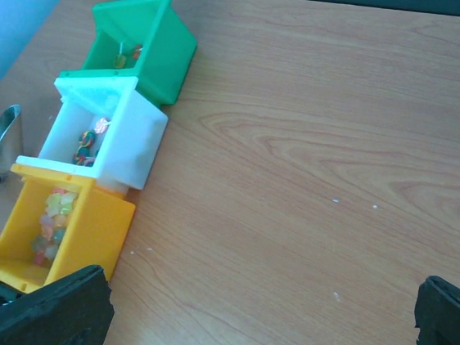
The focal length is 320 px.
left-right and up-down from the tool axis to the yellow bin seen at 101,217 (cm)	left 17.5, down 11.3
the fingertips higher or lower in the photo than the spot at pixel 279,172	lower
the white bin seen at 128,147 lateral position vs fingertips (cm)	left 15.6
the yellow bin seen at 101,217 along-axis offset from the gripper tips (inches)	8.3
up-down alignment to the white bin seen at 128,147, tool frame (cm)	down 5.5
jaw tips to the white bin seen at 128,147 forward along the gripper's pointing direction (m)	0.263
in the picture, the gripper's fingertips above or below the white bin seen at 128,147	below
